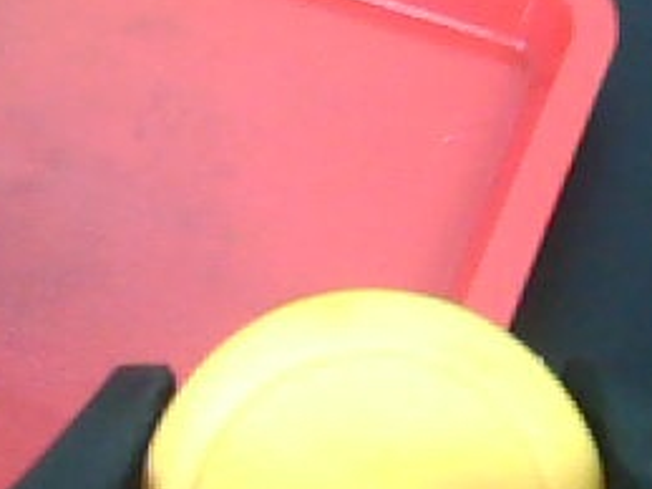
Along the camera's viewing axis, the surface at column 595, row 268 is 39.3 centimetres out.
The image puts the surface at column 187, row 301 at a depth of 39.5 centimetres.
The surface at column 280, row 92 sits 43.1 centimetres from the camera.
